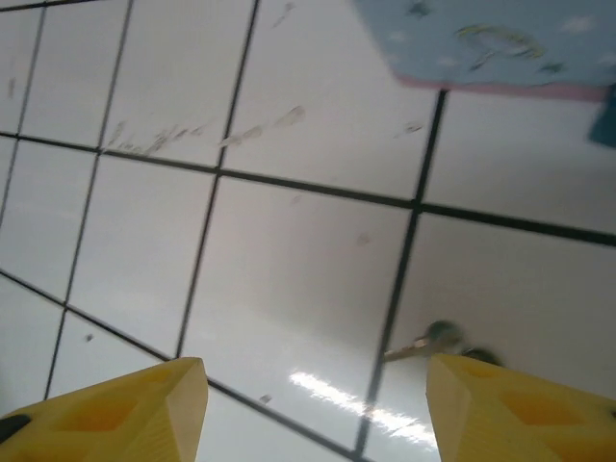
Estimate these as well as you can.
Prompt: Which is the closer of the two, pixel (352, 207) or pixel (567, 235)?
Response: Pixel (567, 235)

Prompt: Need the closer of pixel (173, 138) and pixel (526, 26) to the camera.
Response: Pixel (526, 26)

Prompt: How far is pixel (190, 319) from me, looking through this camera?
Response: 19.0 centimetres

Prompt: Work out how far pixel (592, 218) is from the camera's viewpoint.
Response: 11.8 centimetres

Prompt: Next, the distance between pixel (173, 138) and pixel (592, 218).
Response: 19.1 centimetres

